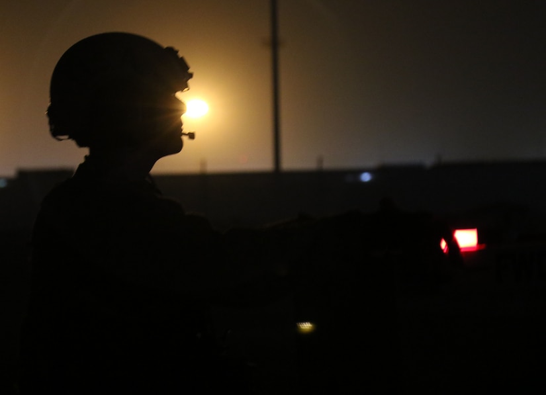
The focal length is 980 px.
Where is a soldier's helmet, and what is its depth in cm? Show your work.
Location: (113, 89)
Opposite edges: (48, 117), (183, 59)
Span in pixels = √((183 - 48)² + (117 - 59)²) = 147 px
True span ≈ 29.0 cm
Depth = focal length · true span / span in pixels = 980 · 29.0 / 147 = 193.3 cm
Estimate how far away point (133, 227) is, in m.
1.798
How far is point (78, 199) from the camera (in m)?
1.846
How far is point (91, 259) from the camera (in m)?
1.815
